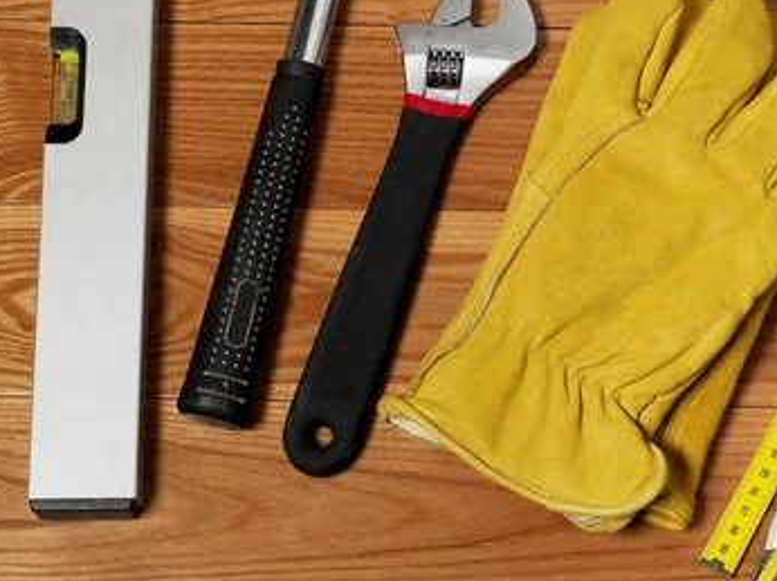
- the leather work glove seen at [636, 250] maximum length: 256 millimetres
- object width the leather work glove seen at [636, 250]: 129 millimetres
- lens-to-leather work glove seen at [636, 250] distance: 1064 millimetres
